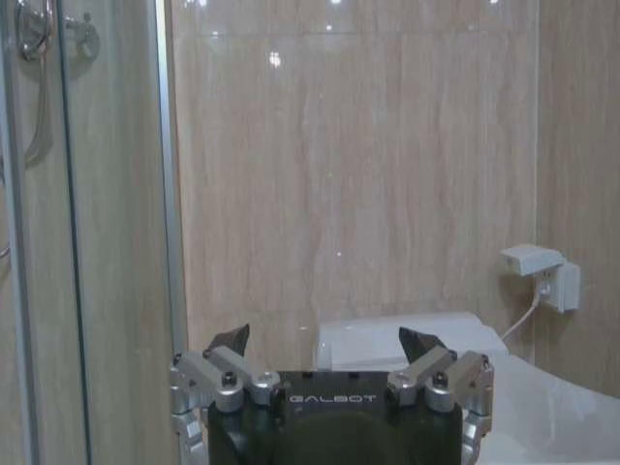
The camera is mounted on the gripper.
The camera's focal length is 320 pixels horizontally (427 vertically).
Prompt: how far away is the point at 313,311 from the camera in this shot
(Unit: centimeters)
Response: 92.9 centimeters

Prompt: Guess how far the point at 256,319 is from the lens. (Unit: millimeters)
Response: 918 millimeters

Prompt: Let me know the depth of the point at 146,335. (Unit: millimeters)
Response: 788 millimeters

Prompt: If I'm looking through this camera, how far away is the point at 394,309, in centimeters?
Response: 94.2 centimeters

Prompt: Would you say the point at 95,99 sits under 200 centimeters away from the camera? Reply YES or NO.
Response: YES

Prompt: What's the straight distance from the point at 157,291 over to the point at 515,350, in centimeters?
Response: 104.7 centimeters

